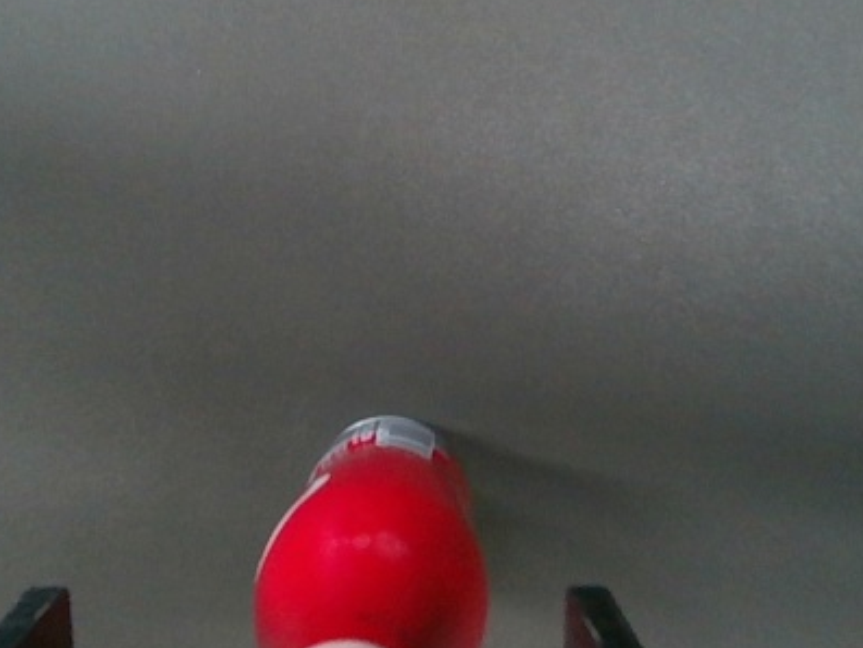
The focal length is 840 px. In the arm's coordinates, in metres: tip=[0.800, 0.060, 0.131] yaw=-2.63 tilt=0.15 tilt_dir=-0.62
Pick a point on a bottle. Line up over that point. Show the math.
Bottle: pixel (368, 575)
Where the gripper would land: (309, 602)
Gap right in the picture ≈ 0.011 m
Gap up in the picture ≈ 0.006 m
Picture right, in the arm's axes = (cos(yaw), sin(yaw)) = (cos(-2.63), sin(-2.63)) = (-0.872, -0.490)
Picture up, in the arm's axes = (-sin(yaw), cos(yaw)) = (0.490, -0.872)
Move = gap right × picture right + gap up × picture up = 0.011 × (-0.872, -0.490) + 0.006 × (0.490, -0.872) = (-0.007, -0.011) m
Goal = tip + move = (0.800, 0.060) + (-0.007, -0.011) = (0.793, 0.049) m
Distance to move = √((-0.007)² + (-0.011)²) = 0.013 m
Lined up to begin with (within 0.02 m)? 0.013 < 0.02, so yes
